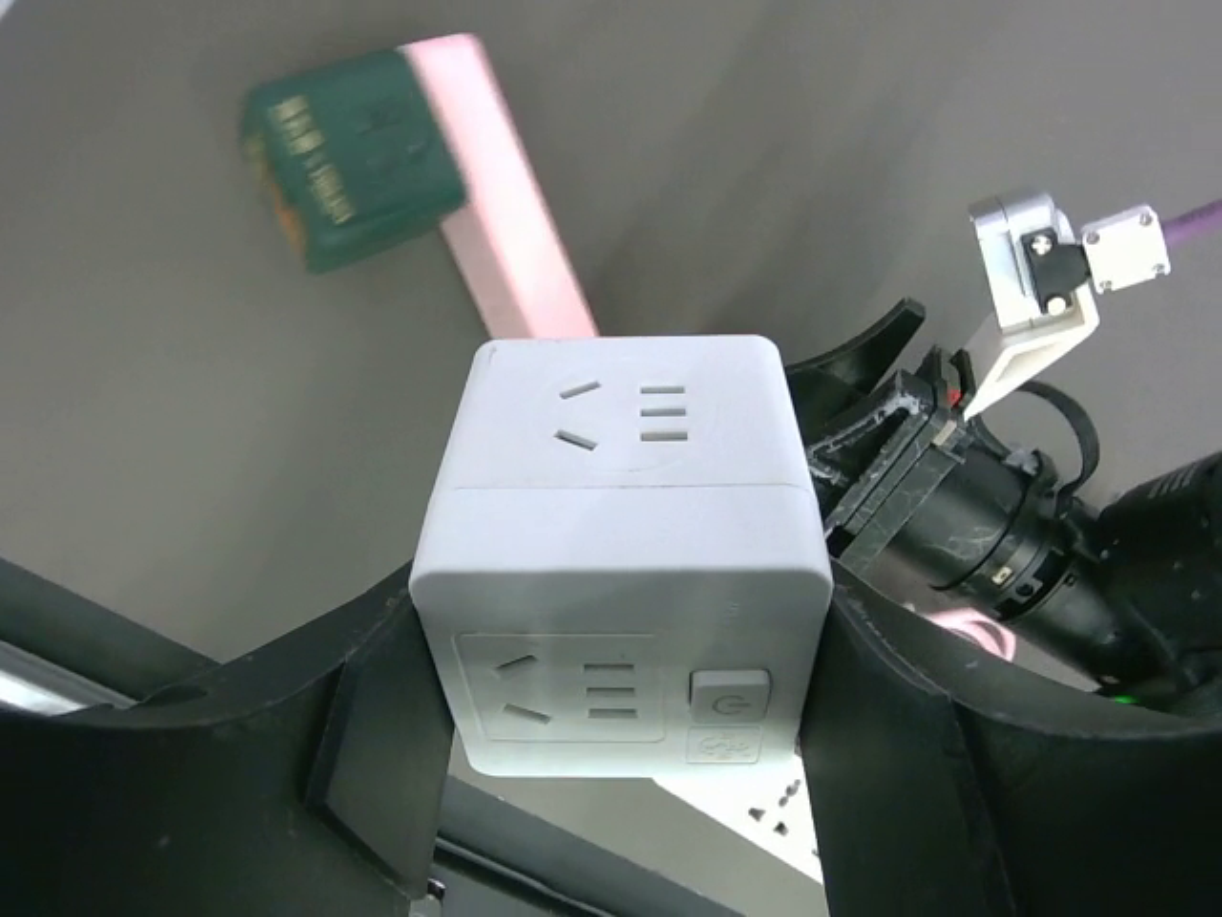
If someone dragged the white cube socket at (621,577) to the pink strip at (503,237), would that drag bring the object closer to the camera or farther from it?
=> Farther.
In the robot's view, is the white cube socket wider than 100 millimeters?
=> Nope.
Should the pink strip go down or up in the frame in order to reach the white cube socket?
=> Down.
